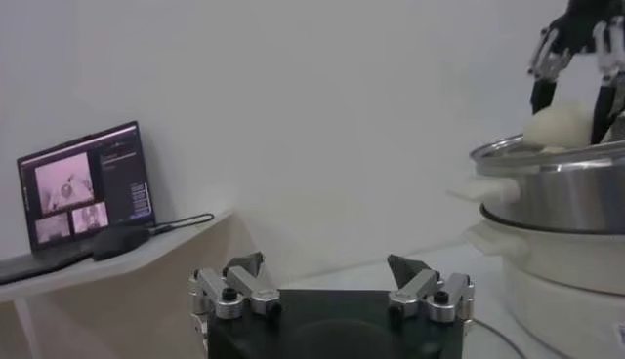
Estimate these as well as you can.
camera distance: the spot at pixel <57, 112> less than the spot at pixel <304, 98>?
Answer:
no
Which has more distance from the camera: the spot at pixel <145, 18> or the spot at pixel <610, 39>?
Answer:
the spot at pixel <145, 18>
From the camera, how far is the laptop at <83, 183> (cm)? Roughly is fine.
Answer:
82cm
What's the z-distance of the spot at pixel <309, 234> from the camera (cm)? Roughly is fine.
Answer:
75cm
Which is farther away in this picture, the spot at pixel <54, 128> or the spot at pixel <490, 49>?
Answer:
the spot at pixel <54, 128>
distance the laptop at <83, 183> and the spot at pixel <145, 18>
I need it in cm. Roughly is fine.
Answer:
45cm
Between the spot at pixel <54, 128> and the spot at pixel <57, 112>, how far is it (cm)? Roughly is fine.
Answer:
4cm
